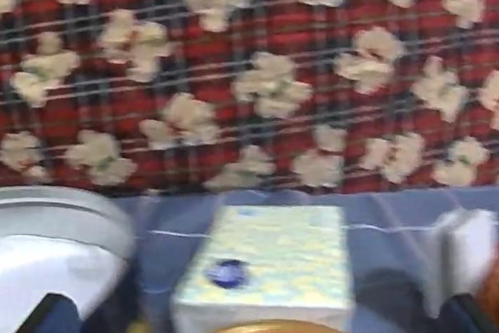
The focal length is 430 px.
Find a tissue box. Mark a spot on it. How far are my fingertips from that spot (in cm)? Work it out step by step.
Where the fingertips would meet: at (256, 287), depth ≈ 13.1 cm
Tissue box: at (267, 263), depth ≈ 24.8 cm
Ahead = object depth − fingertip depth = 24.8 − 13.1 = 11.7 cm
Right of the fingertips ≈ 0.6 cm
Down from the fingertips ≈ 1.7 cm
Distance = √(ahead² + right² + down²) = √(11.7² + 0.6² + 1.7²) = 11.8 cm
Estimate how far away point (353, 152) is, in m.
0.492
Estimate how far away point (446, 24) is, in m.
0.441
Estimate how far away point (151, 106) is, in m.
0.439
